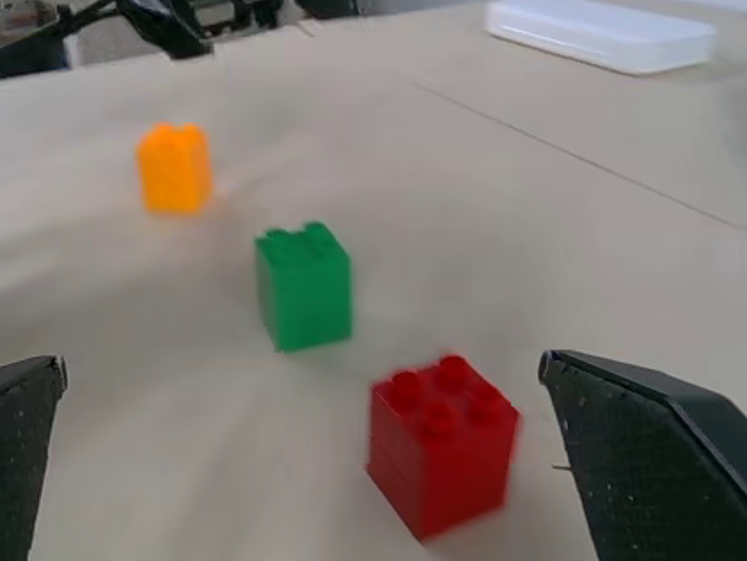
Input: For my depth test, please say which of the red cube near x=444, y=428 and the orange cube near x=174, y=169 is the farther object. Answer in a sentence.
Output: Of the red cube near x=444, y=428 and the orange cube near x=174, y=169, the one farther from the camera is the orange cube.
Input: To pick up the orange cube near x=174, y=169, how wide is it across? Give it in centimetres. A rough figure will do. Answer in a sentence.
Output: Measured across, the orange cube near x=174, y=169 comes to 4 centimetres.
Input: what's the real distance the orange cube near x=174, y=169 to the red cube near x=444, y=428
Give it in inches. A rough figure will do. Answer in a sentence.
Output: distance from the orange cube near x=174, y=169 to the red cube near x=444, y=428 is roughly 10 inches
